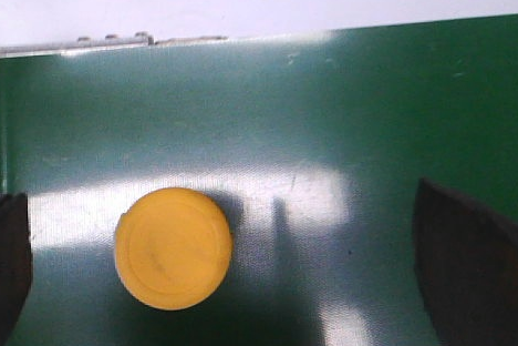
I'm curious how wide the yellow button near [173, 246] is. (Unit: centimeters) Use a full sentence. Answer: The yellow button near [173, 246] measures 3.9 cm across.
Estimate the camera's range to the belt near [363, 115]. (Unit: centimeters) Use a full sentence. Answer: Measured from the camera, the belt near [363, 115] is 25.5 cm away.
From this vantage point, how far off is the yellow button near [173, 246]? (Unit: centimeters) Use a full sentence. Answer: The distance between the lens and the yellow button near [173, 246] is 17.9 cm.
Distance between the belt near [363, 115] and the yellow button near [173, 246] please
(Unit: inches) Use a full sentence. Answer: The belt near [363, 115] and the yellow button near [173, 246] are 4.7 in apart.
